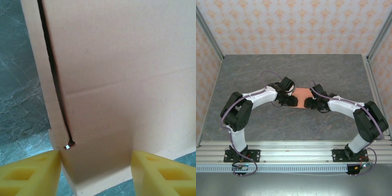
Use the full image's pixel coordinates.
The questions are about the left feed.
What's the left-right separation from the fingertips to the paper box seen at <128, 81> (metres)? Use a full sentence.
The left/right gap between the gripper fingers and the paper box seen at <128, 81> measures 0.017 metres right.
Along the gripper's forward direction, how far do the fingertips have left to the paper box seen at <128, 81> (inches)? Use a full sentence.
The fingertips would draw even with the paper box seen at <128, 81> after a forward move of 0.4 inches.
